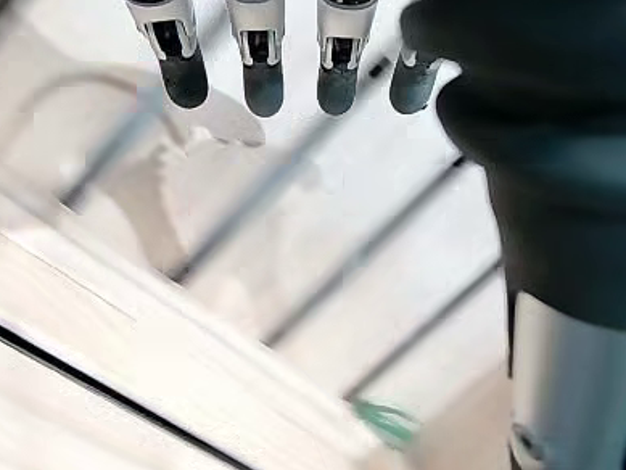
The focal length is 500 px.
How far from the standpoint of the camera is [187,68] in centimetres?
15.8

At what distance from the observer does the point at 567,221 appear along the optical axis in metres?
0.053

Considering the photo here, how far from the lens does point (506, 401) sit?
34.4cm

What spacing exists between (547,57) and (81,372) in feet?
0.718

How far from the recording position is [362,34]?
0.162 metres

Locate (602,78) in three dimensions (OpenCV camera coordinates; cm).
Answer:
(2.6, -1.4, 4.6)

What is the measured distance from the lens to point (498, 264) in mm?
319

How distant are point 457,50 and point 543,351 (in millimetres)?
38

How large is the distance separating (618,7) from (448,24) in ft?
0.054

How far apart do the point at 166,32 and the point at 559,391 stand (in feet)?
0.418

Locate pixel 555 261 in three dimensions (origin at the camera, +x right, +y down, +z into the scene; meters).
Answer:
(0.026, 0.003, 0.056)

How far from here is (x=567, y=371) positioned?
62mm

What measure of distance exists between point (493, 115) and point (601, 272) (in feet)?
0.065

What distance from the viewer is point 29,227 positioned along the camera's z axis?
23.7cm

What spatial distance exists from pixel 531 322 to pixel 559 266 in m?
0.011

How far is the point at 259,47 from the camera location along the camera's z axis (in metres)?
0.165

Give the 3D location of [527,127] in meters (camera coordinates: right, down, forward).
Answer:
(0.021, -0.011, 0.051)

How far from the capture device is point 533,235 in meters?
0.057
